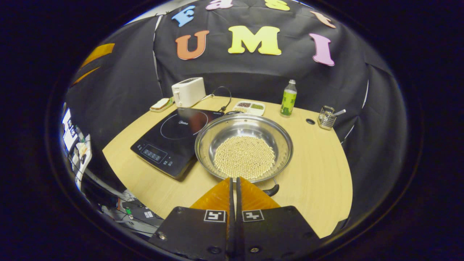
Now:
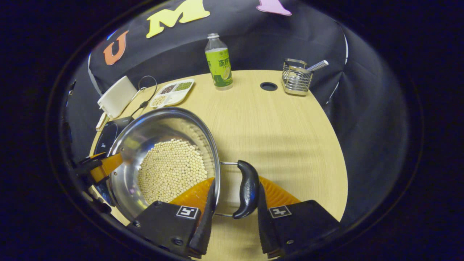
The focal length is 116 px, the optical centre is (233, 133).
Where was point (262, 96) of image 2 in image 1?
[306, 126]
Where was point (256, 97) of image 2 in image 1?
[303, 126]
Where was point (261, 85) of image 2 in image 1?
[306, 119]
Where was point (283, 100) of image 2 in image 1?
[317, 131]
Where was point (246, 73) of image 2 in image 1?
[298, 110]
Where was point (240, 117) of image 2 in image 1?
[297, 135]
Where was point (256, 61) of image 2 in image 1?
[301, 102]
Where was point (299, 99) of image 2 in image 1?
[326, 132]
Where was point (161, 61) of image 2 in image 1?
[235, 79]
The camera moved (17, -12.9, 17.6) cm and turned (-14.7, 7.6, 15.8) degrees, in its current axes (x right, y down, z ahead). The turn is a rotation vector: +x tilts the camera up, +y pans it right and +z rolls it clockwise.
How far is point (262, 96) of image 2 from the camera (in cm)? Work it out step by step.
Match in image 1: (306, 126)
Lens distortion: too large to triangulate
Depth ≈ 31.3 cm
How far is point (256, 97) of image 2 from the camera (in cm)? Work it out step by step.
Match in image 1: (303, 126)
Lens distortion: too large to triangulate
Depth ≈ 31.1 cm
